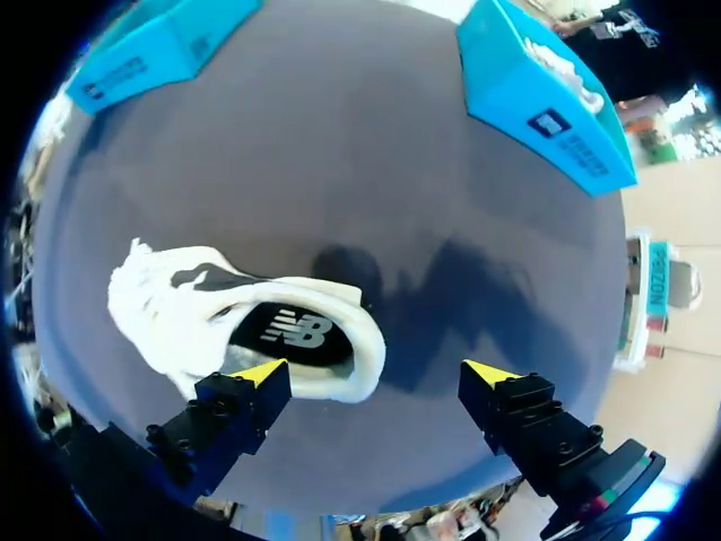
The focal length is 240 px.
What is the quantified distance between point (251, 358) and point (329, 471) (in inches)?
7.90

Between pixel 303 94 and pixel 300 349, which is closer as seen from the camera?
pixel 300 349

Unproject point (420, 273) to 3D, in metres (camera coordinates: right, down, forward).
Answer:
(0.064, 0.003, 0.247)

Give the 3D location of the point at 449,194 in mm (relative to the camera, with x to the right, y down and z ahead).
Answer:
(102, -89, 253)

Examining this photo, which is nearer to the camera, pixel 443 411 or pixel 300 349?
pixel 300 349

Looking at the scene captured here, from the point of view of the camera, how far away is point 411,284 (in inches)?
9.65

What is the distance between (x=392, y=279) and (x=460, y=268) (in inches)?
3.25

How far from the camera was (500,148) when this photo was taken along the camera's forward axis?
26.8cm

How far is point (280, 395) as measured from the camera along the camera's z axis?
0.102 m

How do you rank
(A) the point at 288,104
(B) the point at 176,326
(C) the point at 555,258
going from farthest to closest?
(C) the point at 555,258
(A) the point at 288,104
(B) the point at 176,326

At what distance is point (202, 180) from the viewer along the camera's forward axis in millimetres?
208

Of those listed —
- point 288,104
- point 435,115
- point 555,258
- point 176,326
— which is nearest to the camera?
point 176,326

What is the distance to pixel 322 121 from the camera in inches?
9.02

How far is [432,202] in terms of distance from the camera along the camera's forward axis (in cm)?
24.9

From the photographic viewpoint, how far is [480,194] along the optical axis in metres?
0.260

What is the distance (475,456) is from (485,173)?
16.97 inches

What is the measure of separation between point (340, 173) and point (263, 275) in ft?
0.423

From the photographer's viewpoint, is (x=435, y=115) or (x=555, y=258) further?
(x=555, y=258)

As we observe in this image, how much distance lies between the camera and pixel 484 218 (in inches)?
10.26

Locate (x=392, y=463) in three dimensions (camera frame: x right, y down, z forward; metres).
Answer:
(0.038, 0.260, 0.241)

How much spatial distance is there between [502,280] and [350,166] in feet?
0.751

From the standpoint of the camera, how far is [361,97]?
9.28 inches

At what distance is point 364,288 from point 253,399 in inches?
6.71
